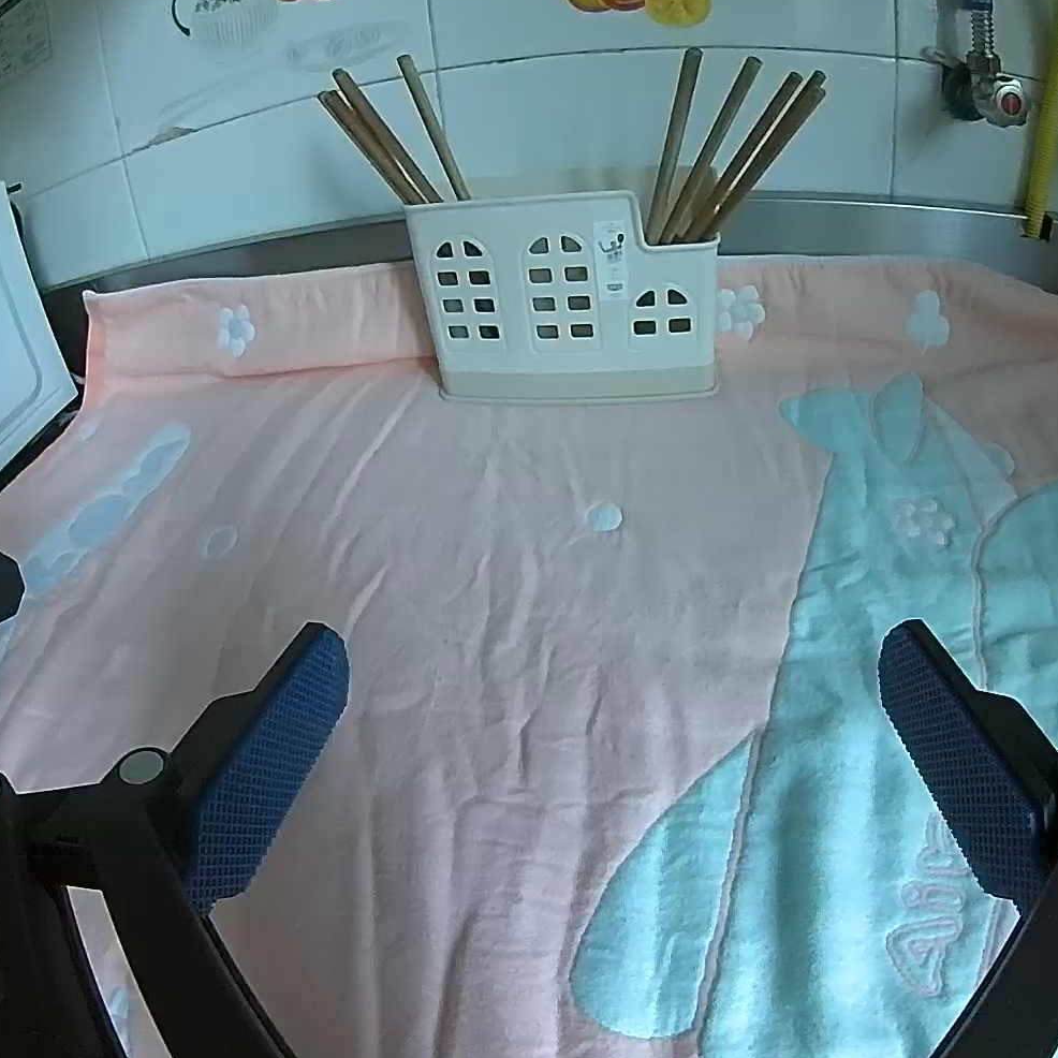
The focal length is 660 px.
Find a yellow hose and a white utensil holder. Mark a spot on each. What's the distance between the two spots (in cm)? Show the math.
Yellow hose: pixel (1048, 122), depth ≈ 36.9 cm
White utensil holder: pixel (547, 296), depth ≈ 40.1 cm
Difference in the image plane ≈ 39.5 cm
Depth difference = 40.1 - 36.9 = 3.2 cm
Total distance = √(difference in the image plane² + depth difference²) = √(39.5² + 3.2²) = 39.6 cm
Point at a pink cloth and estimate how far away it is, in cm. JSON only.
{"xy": [547, 675], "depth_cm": 26.5}
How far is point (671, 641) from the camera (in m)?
0.276
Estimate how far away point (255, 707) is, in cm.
7.4
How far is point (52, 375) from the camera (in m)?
0.474
